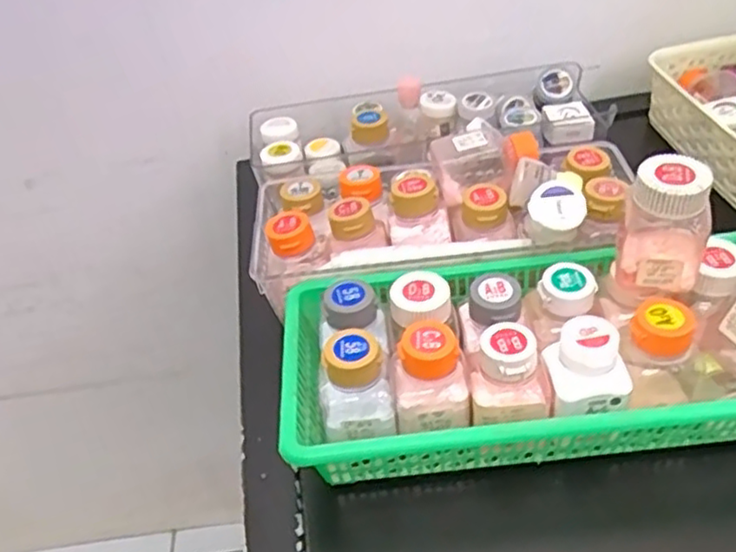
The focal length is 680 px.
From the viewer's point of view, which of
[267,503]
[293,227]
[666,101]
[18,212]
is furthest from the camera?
[18,212]

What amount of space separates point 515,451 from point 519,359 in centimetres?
5.9

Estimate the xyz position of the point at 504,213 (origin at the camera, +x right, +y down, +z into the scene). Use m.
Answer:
(0.091, -0.042, 0.452)

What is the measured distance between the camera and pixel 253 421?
1.371 ft

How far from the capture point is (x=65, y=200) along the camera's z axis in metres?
0.680

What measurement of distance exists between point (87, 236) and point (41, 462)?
0.415 metres

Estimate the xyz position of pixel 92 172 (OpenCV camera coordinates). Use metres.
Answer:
(-0.269, -0.101, 0.665)

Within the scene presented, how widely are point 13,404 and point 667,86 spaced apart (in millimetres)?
859

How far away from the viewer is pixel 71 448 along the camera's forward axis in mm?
947

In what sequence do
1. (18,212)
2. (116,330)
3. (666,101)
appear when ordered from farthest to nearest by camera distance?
(116,330), (18,212), (666,101)

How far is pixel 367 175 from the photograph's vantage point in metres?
0.487

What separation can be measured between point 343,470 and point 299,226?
16.1 centimetres

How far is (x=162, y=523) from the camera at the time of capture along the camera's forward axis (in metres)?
1.129

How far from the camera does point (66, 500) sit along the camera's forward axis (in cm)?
99.0

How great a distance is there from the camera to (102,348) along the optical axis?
0.851 meters

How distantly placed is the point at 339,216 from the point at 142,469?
68.5cm

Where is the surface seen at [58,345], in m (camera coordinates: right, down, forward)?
(-0.384, 0.086, 0.845)

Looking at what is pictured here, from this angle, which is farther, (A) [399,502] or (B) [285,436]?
(A) [399,502]

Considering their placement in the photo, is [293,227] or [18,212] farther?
[18,212]

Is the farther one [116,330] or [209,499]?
[209,499]

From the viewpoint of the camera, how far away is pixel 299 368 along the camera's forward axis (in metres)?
0.388

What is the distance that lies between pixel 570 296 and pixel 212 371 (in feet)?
2.003

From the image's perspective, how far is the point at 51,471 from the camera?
0.966m
